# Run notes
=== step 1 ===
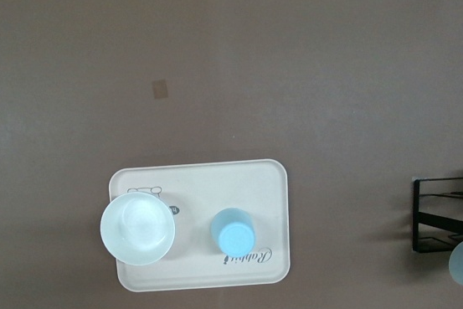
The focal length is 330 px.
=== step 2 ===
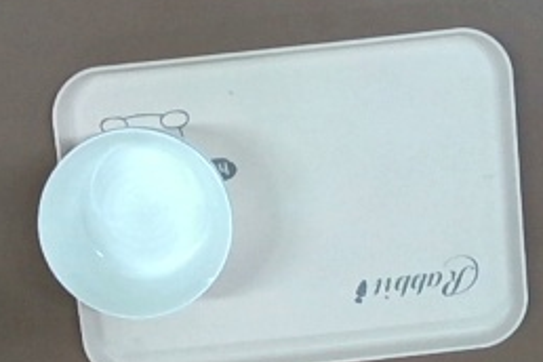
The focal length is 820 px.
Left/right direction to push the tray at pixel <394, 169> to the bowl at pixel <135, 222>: left.
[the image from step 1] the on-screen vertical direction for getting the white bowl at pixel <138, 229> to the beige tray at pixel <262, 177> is up
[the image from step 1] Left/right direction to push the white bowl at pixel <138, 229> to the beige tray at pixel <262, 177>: right.
